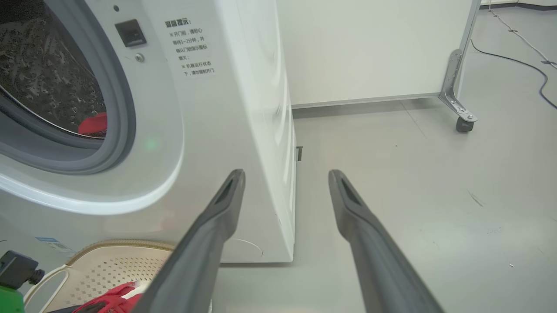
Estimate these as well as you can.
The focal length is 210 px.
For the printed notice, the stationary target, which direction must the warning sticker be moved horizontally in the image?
right
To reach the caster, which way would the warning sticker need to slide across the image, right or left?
right
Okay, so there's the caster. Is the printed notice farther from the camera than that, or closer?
closer
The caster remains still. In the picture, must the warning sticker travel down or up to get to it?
up
